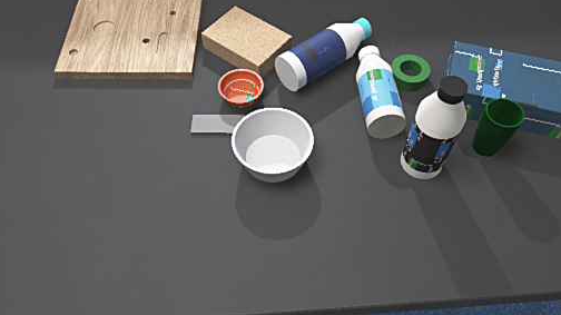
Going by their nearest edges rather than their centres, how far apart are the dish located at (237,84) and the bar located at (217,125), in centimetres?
around 1.1 cm

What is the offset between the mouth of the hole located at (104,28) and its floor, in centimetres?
around 0.3 cm

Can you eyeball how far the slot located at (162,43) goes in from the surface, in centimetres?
around 0.3 cm

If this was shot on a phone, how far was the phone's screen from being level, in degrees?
around 35 deg

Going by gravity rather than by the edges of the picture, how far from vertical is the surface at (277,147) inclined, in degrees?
around 90 deg

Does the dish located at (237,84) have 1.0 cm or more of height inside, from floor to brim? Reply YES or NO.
YES

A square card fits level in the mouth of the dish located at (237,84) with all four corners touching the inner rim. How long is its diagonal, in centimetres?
around 5.8 cm

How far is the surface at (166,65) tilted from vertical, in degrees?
around 90 deg

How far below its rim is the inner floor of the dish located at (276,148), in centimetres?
around 3.8 cm

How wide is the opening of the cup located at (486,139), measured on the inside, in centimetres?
around 4.3 cm

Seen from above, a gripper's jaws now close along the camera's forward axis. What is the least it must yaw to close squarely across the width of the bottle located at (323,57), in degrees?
around 39 deg

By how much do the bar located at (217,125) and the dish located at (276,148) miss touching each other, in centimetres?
around 1.6 cm

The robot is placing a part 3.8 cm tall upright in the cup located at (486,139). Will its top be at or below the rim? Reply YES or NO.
YES

